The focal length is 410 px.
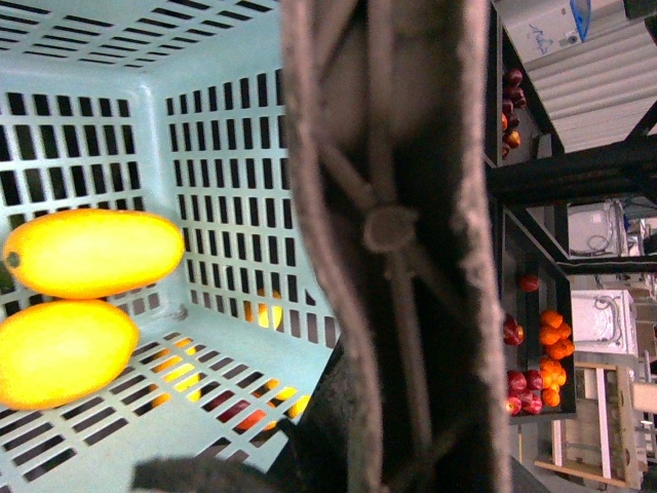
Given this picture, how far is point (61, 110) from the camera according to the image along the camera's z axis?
0.885 feet

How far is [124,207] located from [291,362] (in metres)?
0.171

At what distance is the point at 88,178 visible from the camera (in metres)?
0.285

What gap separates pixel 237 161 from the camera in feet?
0.965

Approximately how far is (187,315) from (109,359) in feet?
0.319

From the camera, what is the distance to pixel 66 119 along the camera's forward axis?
0.890ft

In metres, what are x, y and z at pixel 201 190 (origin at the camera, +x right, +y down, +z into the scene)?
(-0.097, -0.047, 0.315)

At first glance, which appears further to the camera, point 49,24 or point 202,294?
point 202,294

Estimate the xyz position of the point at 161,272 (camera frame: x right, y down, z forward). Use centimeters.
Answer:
(-11.8, 1.5, 28.9)

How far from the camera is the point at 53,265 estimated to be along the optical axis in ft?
0.769

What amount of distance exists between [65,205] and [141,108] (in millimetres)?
92

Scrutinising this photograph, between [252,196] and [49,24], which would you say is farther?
[252,196]

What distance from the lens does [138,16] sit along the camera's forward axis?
0.208 meters

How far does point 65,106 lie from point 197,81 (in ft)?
0.290

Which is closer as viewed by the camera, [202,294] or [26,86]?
[26,86]

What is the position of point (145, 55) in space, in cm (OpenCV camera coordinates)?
(-11.9, -12.8, 26.5)

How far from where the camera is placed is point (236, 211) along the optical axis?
305 millimetres

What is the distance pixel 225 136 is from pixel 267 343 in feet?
0.503

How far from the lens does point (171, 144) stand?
1.046 ft

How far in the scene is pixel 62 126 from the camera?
270mm

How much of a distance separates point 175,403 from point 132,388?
34 mm
